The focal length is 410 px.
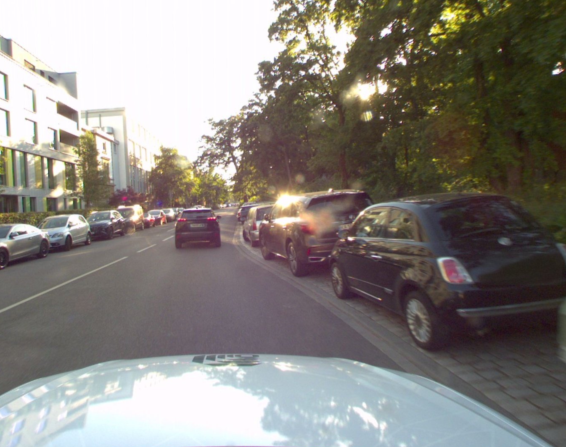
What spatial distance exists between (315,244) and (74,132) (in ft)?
137

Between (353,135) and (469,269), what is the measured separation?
1209cm

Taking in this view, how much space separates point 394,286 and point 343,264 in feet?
4.75

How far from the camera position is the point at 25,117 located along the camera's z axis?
30.7 m

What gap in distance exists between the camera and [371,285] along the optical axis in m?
5.32

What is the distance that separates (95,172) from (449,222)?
130ft

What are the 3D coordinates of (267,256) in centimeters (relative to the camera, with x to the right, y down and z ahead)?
(-50, 88, 1130)

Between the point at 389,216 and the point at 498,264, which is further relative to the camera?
the point at 389,216

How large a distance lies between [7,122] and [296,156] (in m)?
23.9

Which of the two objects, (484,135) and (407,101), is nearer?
(484,135)

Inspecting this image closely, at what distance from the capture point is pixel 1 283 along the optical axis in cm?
906

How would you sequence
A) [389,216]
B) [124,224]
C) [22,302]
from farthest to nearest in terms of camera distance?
[124,224] → [22,302] → [389,216]

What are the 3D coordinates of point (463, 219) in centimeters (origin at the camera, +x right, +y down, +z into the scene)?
(173, -5, 436)

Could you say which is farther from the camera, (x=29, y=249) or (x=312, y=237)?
(x=29, y=249)

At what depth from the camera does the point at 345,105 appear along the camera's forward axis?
503 inches

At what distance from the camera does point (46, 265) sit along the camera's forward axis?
1191cm

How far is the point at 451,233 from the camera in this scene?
166 inches

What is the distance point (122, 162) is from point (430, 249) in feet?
213

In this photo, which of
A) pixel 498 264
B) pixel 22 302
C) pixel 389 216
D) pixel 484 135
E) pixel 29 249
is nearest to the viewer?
pixel 498 264

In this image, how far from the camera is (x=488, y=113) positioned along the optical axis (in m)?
11.9

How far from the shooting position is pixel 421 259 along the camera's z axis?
4.29 meters

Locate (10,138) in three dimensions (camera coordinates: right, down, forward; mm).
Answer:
(-21299, -6493, 28629)

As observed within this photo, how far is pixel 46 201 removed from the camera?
34515mm
